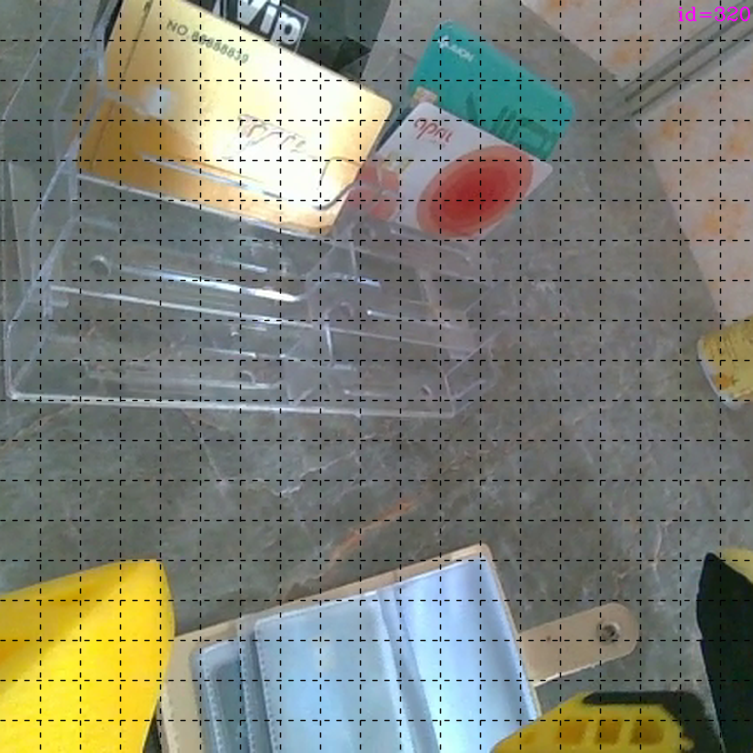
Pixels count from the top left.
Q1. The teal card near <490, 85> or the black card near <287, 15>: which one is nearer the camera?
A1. black card

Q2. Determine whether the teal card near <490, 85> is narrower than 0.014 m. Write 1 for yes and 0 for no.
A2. 0

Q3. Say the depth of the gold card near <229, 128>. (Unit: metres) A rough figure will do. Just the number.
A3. 0.21

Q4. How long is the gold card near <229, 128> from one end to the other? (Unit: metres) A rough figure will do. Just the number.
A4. 0.09

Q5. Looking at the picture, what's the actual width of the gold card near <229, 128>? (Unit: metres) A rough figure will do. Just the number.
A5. 0.06

